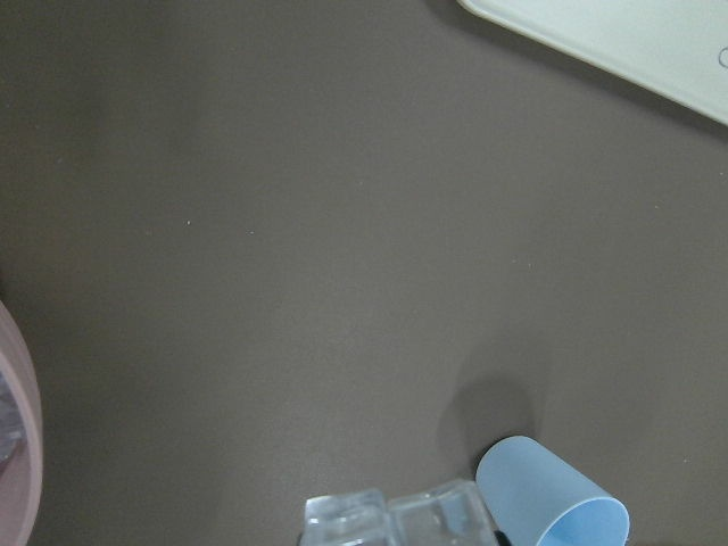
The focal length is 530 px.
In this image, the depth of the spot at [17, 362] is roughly 185mm.
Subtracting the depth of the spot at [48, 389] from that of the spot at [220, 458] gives 46mm.
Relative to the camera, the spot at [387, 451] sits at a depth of 359mm.
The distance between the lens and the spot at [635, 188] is 357mm.
